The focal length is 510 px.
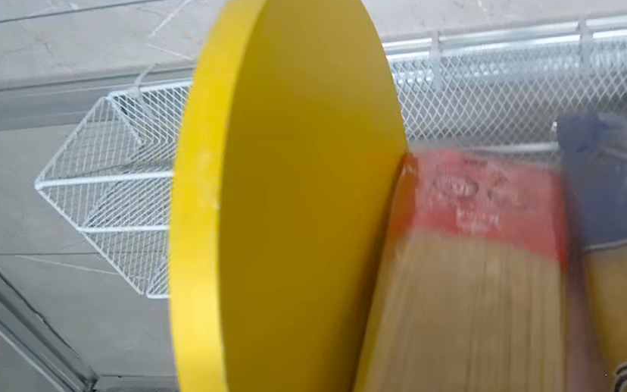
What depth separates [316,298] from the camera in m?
0.158

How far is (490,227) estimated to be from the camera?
0.192 meters

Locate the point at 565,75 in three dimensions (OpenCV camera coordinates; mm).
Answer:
(183, -83, 344)

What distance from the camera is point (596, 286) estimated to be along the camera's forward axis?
173 millimetres

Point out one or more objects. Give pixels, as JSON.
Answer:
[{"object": "red-ended bag", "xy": [469, 365]}]

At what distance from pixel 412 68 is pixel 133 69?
0.811ft

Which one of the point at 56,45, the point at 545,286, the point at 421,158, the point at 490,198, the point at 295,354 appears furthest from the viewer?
the point at 56,45

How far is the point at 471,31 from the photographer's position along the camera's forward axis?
37.3 cm

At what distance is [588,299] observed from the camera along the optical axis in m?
0.180

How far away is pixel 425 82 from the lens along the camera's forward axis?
38.1 centimetres

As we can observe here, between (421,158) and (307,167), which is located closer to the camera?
(307,167)

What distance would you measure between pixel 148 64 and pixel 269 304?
39.3 centimetres

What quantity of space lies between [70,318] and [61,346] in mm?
73

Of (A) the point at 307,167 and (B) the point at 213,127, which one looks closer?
(B) the point at 213,127

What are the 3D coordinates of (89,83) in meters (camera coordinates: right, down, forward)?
(-0.179, -0.086, 0.493)

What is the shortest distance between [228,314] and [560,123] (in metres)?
0.210

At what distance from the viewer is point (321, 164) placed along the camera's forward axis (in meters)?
0.170

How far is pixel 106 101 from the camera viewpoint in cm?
47.7
